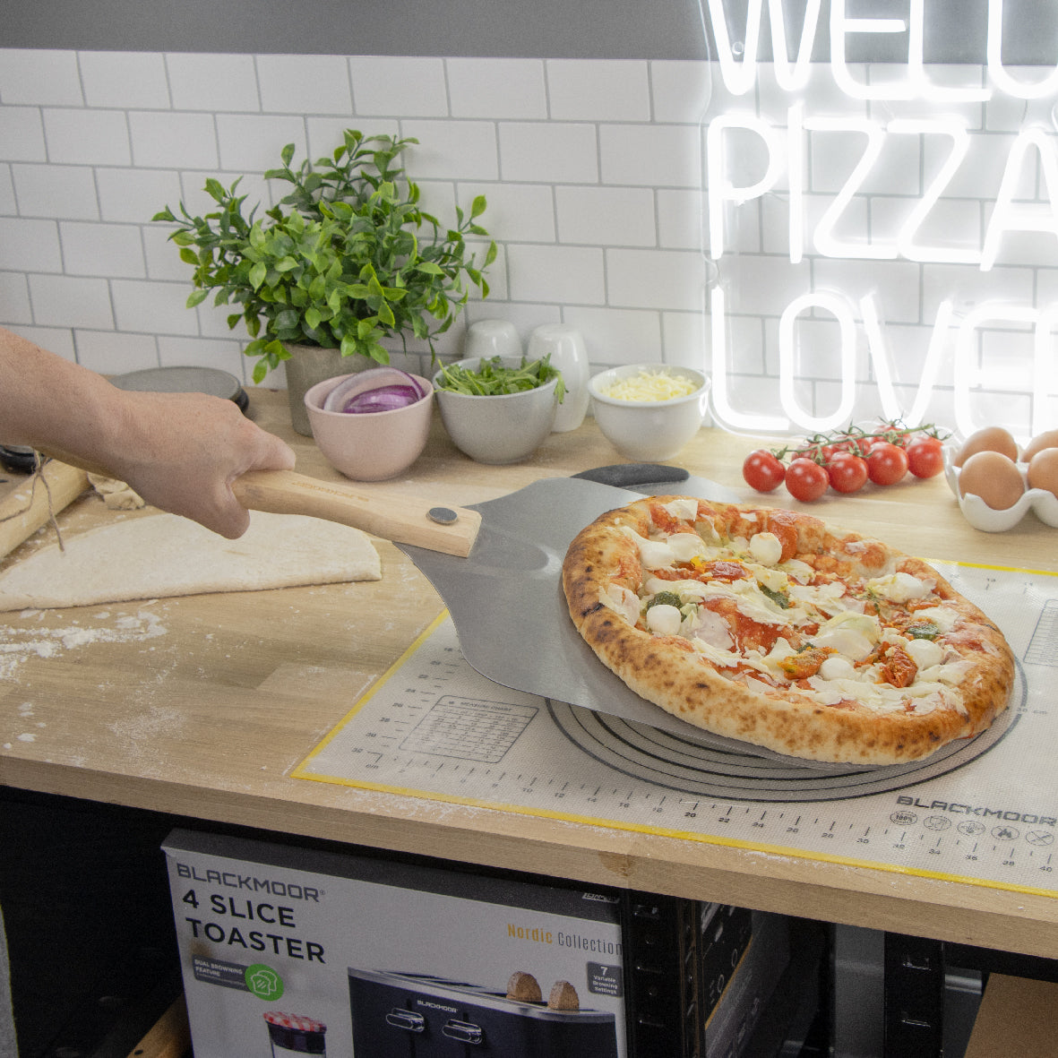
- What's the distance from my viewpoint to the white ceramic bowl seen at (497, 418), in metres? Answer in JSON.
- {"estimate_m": 1.623}
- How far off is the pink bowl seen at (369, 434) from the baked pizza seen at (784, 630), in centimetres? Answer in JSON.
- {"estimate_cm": 44.2}
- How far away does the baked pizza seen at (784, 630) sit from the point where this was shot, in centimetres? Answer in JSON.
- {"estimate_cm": 131.4}
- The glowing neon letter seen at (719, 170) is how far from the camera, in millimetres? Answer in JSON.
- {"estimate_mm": 1604}
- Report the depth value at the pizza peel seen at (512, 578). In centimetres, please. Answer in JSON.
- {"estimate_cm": 136.8}
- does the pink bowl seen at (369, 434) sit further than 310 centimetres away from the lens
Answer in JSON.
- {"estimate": false}
